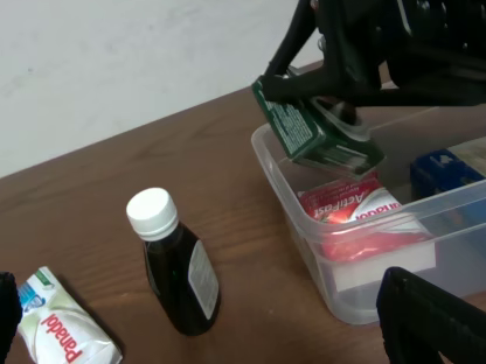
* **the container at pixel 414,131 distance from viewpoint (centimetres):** 31.9
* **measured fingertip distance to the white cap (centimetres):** 14.4
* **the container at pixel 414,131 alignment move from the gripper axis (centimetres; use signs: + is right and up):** (+19.0, -5.0)
